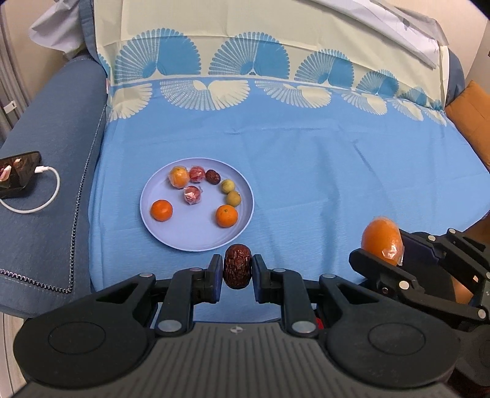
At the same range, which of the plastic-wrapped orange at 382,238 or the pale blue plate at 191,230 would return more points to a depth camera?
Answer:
the pale blue plate
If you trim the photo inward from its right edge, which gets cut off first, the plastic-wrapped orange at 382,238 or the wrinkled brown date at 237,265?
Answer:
the plastic-wrapped orange
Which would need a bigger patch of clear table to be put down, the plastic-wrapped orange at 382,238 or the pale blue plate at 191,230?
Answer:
the pale blue plate
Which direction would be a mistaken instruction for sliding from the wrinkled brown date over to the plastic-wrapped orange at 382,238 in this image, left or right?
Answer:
left
